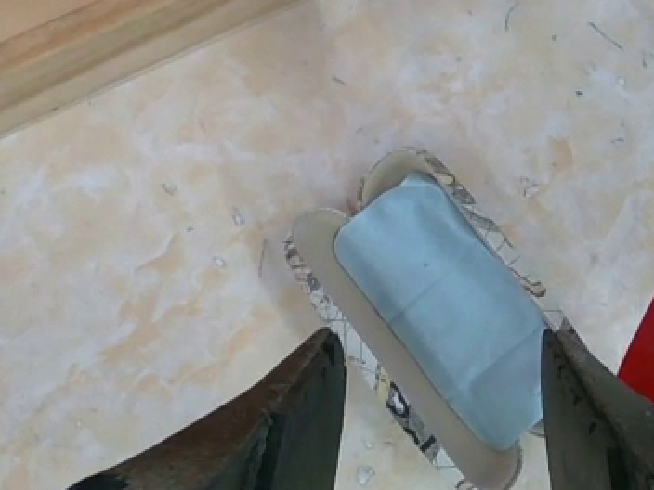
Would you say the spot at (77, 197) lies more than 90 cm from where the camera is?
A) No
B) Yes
A
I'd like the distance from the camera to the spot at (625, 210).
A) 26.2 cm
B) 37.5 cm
B
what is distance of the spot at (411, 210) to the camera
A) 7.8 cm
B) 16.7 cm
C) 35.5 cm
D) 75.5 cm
C
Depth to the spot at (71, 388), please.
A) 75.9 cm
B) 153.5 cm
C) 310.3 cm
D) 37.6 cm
D
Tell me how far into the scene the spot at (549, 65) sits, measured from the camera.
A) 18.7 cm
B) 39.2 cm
B
